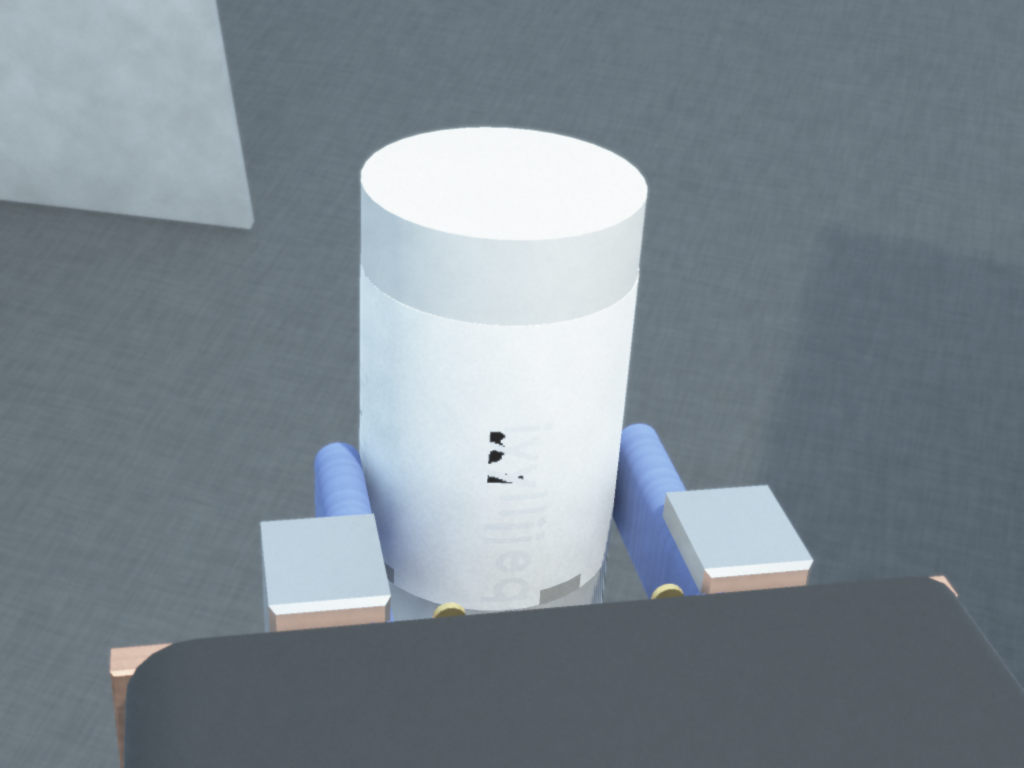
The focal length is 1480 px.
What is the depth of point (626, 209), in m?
0.24
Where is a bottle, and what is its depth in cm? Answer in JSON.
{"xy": [495, 364], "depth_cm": 23.8}
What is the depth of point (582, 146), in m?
0.26
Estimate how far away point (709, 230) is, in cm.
164.1
